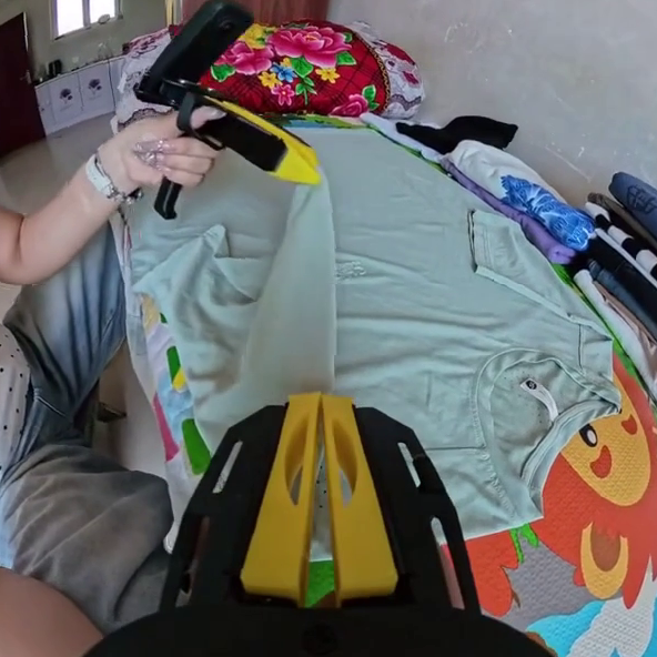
Question: Hey, which is nearer the camera, the surface at (392, 118) or the surface at (77, 415)?
Answer: The surface at (77, 415)

Question: Which is the more faraway one, the surface at (498, 469) or the surface at (574, 289)?
Answer: The surface at (574, 289)

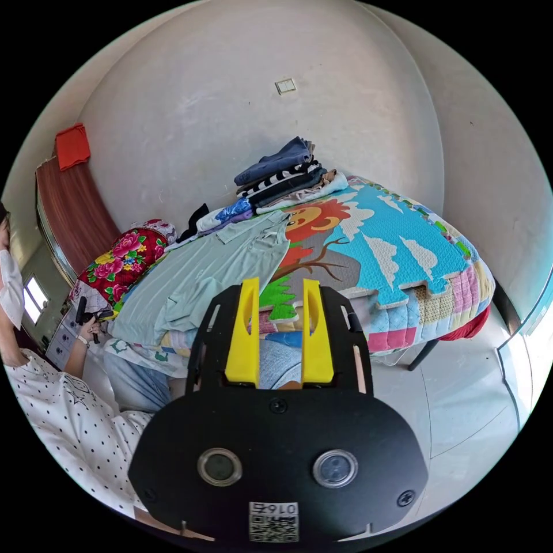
Question: Hey, which is nearer the camera, the surface at (268, 141) or the surface at (294, 214)?
Answer: The surface at (294, 214)

Question: Which is the more faraway one, the surface at (237, 150) or the surface at (222, 193)?
Answer: The surface at (222, 193)

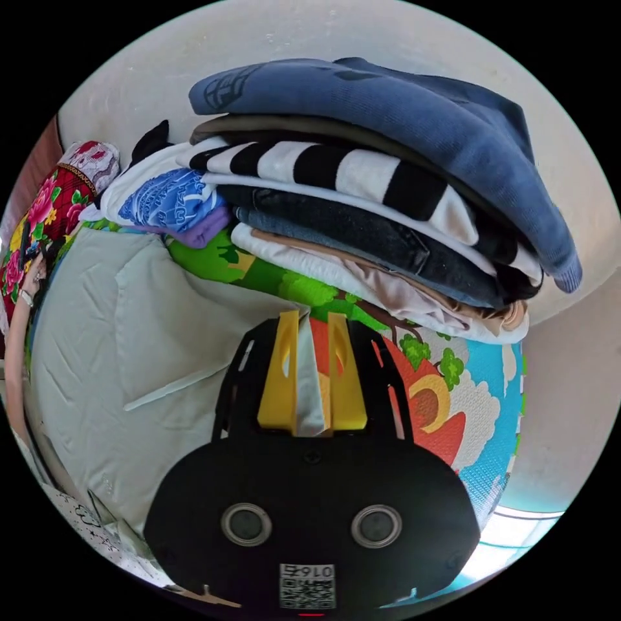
Question: Hey, which is nearer the camera, the surface at (237, 187) or the surface at (350, 405)?
Answer: The surface at (350, 405)

Question: Which is the more faraway one, the surface at (426, 248) or the surface at (212, 191)?
Answer: The surface at (212, 191)

